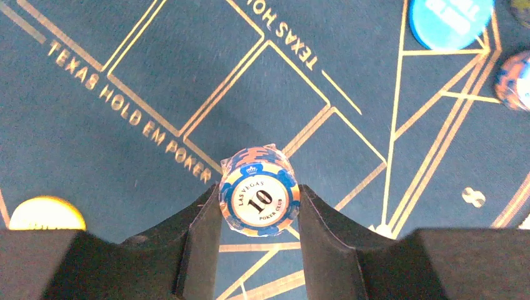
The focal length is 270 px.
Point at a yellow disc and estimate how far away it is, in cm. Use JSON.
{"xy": [45, 212], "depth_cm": 19.5}
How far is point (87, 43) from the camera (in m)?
0.169
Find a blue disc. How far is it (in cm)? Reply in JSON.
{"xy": [447, 22], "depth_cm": 16.9}
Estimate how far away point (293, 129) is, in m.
0.190
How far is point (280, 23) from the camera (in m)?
0.171
